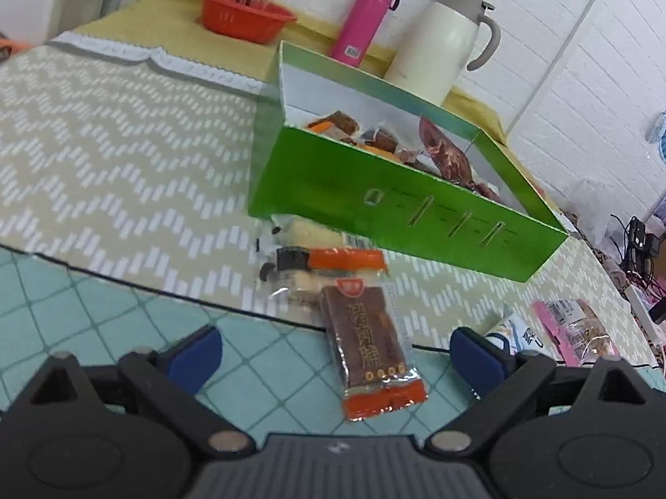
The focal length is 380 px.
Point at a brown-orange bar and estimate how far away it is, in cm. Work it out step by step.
Position in the image: (371, 348)
Endpoints: (351, 279), (388, 412)
Size in the image = √((388 - 351)² + (412 - 279)²) = 138 px
Actual size ≈ 7.3 cm
Distance = focal length × actual size / size in the image = 380 × 7.3 / 138 = 20.1 cm
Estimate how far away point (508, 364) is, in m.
0.10
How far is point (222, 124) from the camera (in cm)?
30.9
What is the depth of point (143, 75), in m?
0.31
